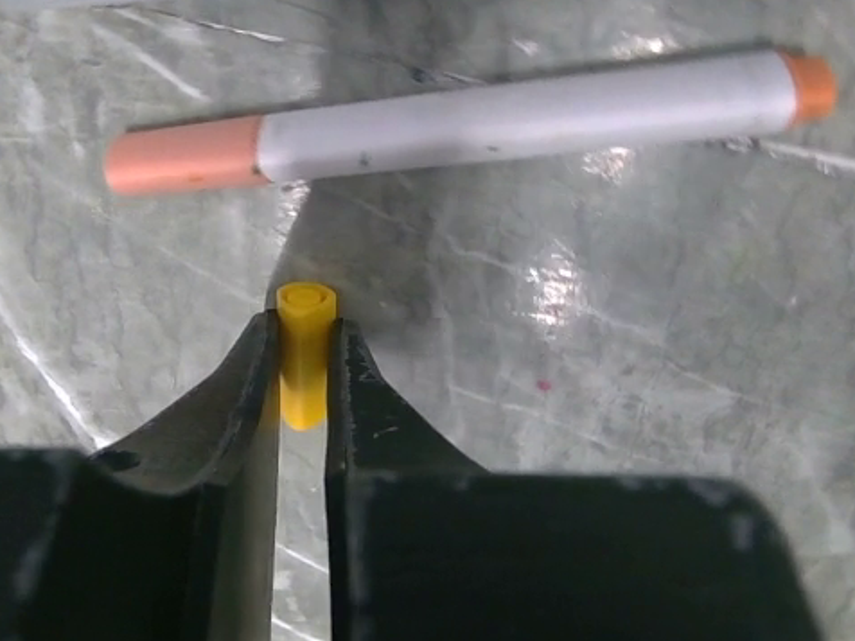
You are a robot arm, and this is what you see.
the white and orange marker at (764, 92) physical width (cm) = 1.2
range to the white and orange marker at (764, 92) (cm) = 10.8
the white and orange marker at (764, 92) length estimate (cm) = 12.3
